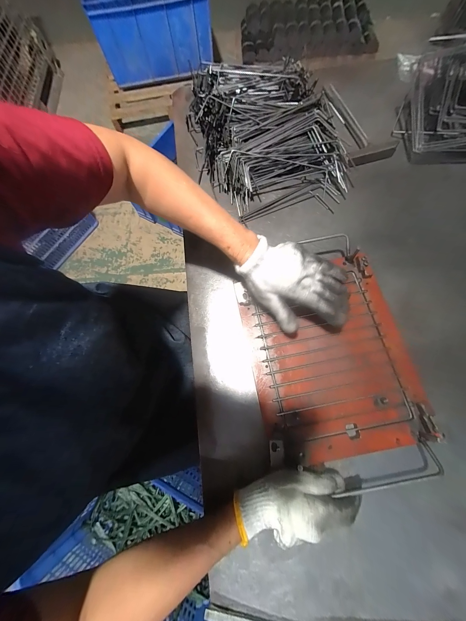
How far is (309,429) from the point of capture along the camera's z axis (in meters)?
0.33

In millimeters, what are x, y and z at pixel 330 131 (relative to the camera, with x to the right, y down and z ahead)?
(193, -355, 444)

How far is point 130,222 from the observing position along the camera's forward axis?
53.12 inches

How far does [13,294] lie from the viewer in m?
0.18

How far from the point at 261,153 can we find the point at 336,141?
149 mm

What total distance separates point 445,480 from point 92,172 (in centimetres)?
59.3

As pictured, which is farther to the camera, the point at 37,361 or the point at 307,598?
the point at 307,598

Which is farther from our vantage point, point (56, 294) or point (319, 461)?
point (319, 461)

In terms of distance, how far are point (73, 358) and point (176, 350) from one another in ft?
0.85

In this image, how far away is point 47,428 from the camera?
0.627 ft

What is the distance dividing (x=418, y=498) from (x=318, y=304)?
309 millimetres

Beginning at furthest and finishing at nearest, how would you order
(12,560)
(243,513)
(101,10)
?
(101,10) → (243,513) → (12,560)

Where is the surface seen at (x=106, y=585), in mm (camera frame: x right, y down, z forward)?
(-134, 291, 237)

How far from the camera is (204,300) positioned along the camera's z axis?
1.373 ft

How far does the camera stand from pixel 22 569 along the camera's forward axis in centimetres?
18.4

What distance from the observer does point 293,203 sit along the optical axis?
46.2cm

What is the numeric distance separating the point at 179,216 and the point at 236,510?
38.1 centimetres

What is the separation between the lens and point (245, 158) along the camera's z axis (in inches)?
17.50

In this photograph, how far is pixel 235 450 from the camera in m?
0.33

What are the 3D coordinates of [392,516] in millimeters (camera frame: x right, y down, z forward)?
(220, 285, 309)

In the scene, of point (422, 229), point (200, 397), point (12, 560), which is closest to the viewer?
point (12, 560)

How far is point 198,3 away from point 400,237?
1.92 m

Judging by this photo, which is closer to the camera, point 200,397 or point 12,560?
point 12,560
